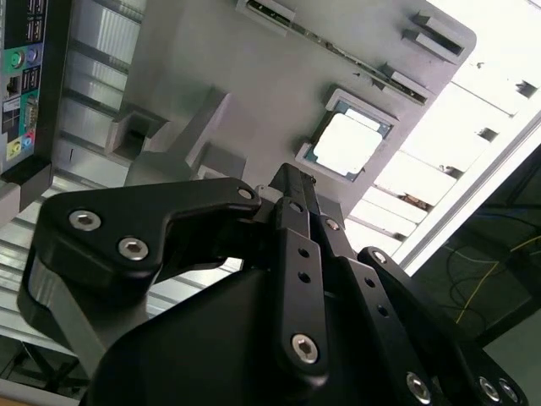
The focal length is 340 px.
closest to lens, the spot at [308, 315] or the spot at [471, 315]	spot at [308, 315]
which farther the spot at [178, 38] vs the spot at [347, 219]	spot at [347, 219]
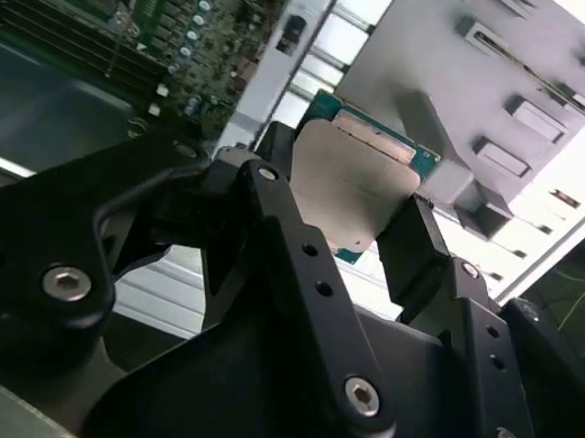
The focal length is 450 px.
closest to lens, the spot at [523, 251] or the spot at [169, 74]	spot at [169, 74]
which farther the spot at [529, 362] vs the spot at [559, 160]	spot at [559, 160]
